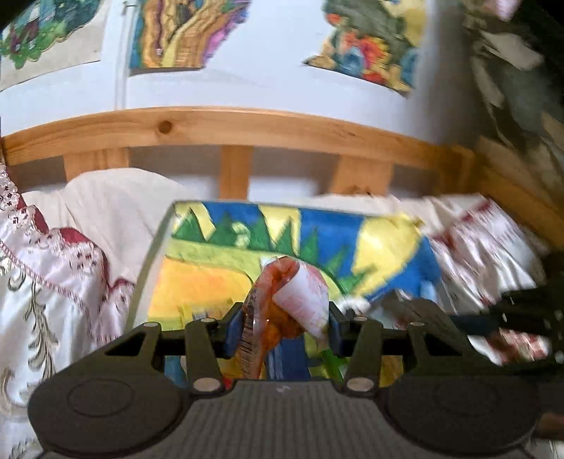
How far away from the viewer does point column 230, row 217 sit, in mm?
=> Approx. 346 mm
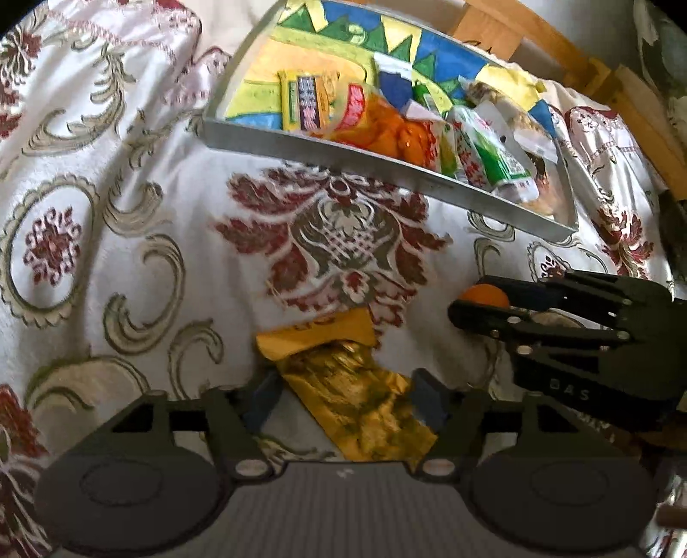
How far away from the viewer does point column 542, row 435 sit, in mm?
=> Approx. 64 mm
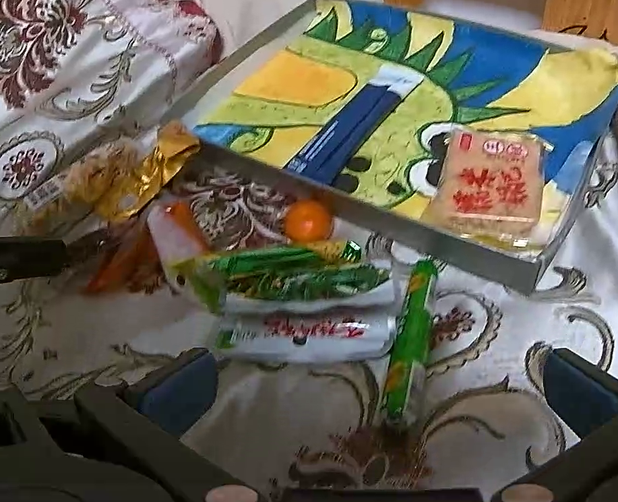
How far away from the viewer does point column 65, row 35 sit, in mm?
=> Approx. 508 mm
